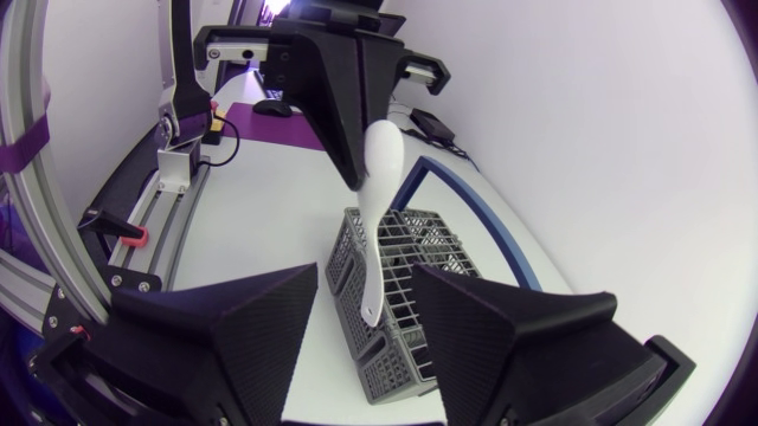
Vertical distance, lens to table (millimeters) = 312
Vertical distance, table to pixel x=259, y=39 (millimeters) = 294
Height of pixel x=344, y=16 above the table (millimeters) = 319
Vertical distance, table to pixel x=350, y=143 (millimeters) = 271
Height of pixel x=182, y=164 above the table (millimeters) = 79
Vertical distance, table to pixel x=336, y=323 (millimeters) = 0
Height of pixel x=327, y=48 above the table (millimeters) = 300
